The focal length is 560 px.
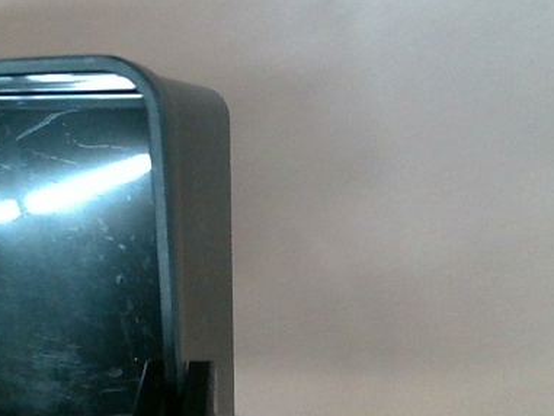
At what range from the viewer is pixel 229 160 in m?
0.226

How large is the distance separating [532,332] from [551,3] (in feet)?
0.692

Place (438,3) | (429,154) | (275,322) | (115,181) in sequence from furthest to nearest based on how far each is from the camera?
(275,322), (429,154), (438,3), (115,181)

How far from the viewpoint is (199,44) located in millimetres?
344

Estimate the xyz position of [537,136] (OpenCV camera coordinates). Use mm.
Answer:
(158, -44, 360)

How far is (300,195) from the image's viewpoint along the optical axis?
37.2 centimetres

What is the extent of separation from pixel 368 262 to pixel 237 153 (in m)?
0.114

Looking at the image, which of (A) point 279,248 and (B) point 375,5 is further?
(A) point 279,248

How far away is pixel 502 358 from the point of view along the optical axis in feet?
1.327

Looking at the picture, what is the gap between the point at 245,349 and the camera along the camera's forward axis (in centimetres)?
40.5

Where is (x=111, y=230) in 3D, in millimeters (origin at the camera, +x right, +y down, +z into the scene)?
(-71, 10, 236)

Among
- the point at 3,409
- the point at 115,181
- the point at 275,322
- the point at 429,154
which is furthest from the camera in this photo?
the point at 275,322

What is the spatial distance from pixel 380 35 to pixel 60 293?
234 mm

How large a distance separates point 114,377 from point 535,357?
0.957 feet

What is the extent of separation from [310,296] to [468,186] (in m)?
0.125

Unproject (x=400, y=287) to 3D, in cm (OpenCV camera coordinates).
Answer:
(8.1, 5.3, 39.0)

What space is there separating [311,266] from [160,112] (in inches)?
10.84

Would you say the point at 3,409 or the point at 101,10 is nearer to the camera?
the point at 3,409

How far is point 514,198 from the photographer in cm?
37.1

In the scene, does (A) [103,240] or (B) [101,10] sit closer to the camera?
(A) [103,240]

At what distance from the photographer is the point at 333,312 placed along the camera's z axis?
0.396 meters

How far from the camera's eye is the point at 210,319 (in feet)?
0.595

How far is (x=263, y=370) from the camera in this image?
1.343ft
